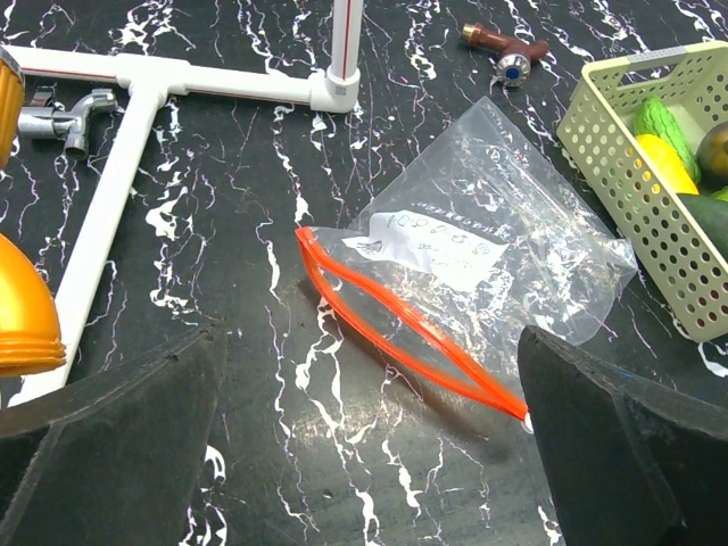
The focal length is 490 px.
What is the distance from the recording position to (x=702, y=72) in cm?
54.8

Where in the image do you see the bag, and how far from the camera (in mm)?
(479, 243), 359 mm

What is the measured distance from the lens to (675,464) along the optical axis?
0.071 metres

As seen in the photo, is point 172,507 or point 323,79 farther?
point 323,79

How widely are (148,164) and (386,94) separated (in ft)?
0.861

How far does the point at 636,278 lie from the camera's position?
0.472 meters

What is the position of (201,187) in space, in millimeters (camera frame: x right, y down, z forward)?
(-153, -81, 471)

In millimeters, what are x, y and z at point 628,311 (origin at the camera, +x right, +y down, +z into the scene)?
(250, 36, 455)

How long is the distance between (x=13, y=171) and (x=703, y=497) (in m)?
0.552

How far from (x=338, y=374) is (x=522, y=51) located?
42.5cm

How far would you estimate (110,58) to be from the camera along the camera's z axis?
497mm

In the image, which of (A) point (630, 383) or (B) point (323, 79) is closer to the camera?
(A) point (630, 383)

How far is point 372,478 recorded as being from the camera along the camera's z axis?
1.197 ft

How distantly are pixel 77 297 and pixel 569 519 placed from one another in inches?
15.00

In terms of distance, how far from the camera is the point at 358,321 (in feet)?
1.342

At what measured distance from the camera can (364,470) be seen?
1.204ft

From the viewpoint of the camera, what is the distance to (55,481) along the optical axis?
0.239ft

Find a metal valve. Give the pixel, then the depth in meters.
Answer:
(64, 114), 0.467 meters

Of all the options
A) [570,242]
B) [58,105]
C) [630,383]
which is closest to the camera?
[630,383]
